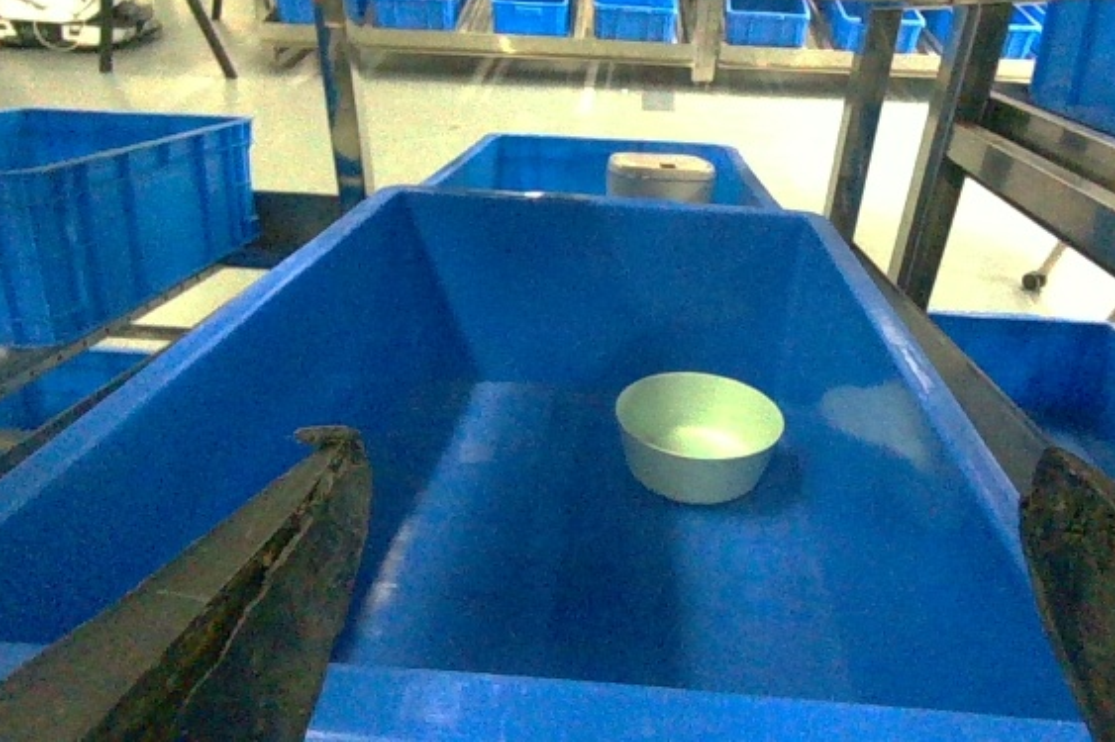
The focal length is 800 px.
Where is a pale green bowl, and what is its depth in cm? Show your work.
Location: (700, 436)
Edge pixels: (622, 438), (781, 438)
Apparent size = 781 - 622 = 159 px
Physical size ≈ 11.1 cm
Depth = focal length · physical size / apparent size = 800 · 11.1 / 159 = 55.8 cm
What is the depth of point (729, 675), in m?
0.410
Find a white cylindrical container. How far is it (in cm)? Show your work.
Location: (660, 177)
Edge pixels: (606, 174), (713, 180)
Apparent size = √((713 - 606)² + (180 - 174)²) = 107 px
Physical size ≈ 13.0 cm
Depth = focal length · physical size / apparent size = 800 · 13.0 / 107 = 97.2 cm
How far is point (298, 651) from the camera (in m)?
0.082
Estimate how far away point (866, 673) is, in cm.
39.0
